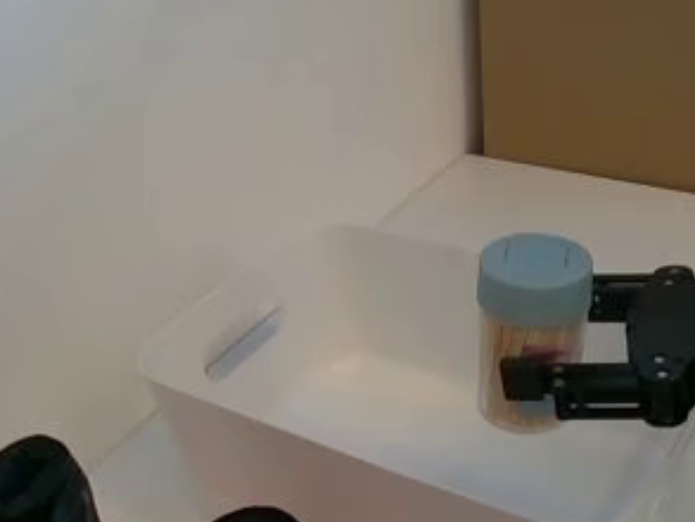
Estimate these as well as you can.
> Is the surface at [338, 468] at a shallower depth than the surface at [86, 226]? Answer yes or no.
yes
> Straight-line distance, the surface at [48, 345] to the surface at [338, 468]? In cm, please. Roughly is fine. Don't use digits.
twenty-three centimetres
> Report the point-to-point distance between the surface at [86, 226] and the surface at [613, 150]. In cm, please. Roughly is fine. Don't use digits.
fifty-two centimetres
> Need depth of the surface at [354, 22] from the camera. In cm, please. Roughly is fine. Don't use digits.
eighty centimetres
